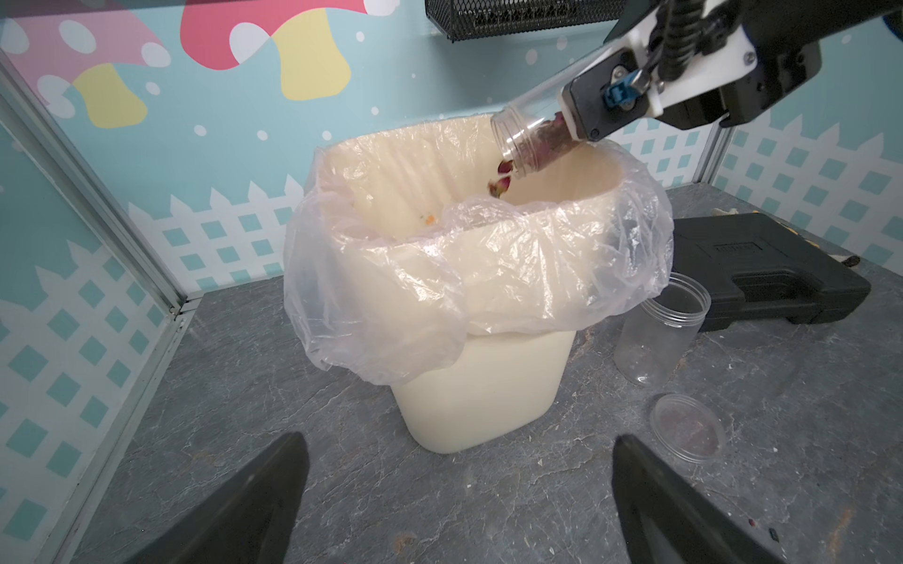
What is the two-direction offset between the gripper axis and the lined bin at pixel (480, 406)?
To center the lined bin at pixel (480, 406) on the tool axis, the gripper moves 2.2 centimetres to the right and 13.8 centimetres down.

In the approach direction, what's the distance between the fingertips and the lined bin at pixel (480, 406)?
Depth-wise, along the approach, the lined bin at pixel (480, 406) lies in front of the fingers by 13.9 centimetres.

